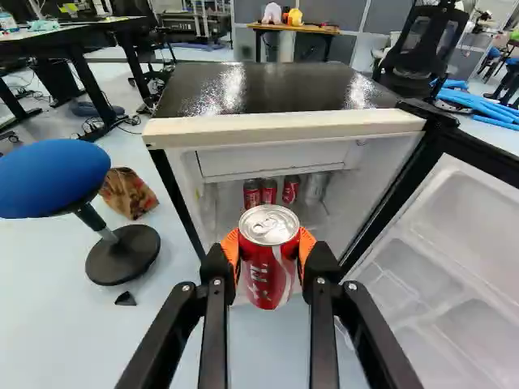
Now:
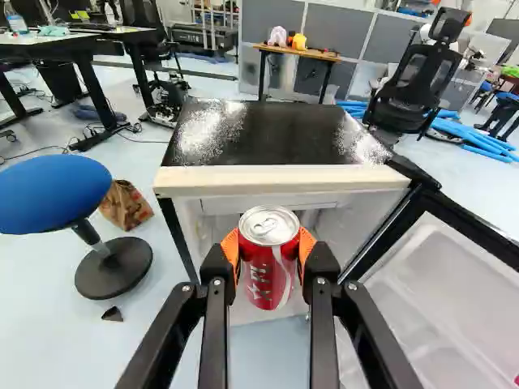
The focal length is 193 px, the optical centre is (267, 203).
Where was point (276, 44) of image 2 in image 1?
[271, 21]
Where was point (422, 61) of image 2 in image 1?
[426, 24]
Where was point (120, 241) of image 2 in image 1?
[127, 228]
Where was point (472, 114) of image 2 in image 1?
[480, 84]
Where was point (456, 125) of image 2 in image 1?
[464, 95]
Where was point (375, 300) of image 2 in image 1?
[391, 260]
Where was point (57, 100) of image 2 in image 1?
[55, 100]
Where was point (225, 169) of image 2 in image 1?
[221, 118]
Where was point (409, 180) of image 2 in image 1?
[424, 120]
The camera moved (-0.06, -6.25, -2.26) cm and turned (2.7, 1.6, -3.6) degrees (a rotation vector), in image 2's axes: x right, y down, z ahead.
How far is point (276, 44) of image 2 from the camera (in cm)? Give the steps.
In image 1: (271, 21)
Lens distortion: small
Corrected for the turn = (271, 21) rotated by (-2.7, -1.6, 3.6) degrees = (276, 38)
Disparity in y = 38 - 44 = -6 px, too small to triangulate
Depth: about 232.9 cm
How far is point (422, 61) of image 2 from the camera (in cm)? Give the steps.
In image 1: (426, 24)
Lens distortion: too large to triangulate
Depth: about 136.7 cm
